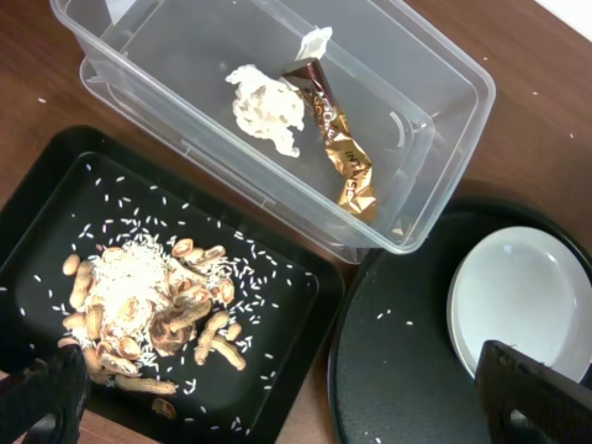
[request] What move in the gripper's own frame would carry the fingertips to the round black tray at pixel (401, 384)?
A. 0.115 meters to the right, 0.246 meters down, 0.215 meters forward B. 0.115 meters to the left, 0.246 meters down, 0.215 meters forward C. 0.115 meters to the left, 0.246 meters up, 0.215 meters forward D. 0.115 meters to the right, 0.246 meters up, 0.215 meters forward
[reply] A
